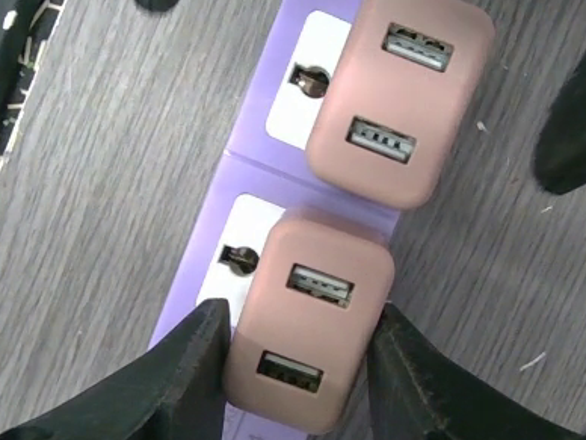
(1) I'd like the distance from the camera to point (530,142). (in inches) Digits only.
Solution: 7.8
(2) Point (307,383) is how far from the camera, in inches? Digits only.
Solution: 5.0
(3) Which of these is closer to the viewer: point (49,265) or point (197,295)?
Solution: point (197,295)
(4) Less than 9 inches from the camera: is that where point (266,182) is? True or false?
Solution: True.
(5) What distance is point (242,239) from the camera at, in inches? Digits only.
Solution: 6.5
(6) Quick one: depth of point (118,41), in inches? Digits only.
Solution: 7.6
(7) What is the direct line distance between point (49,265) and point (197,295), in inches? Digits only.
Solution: 2.3
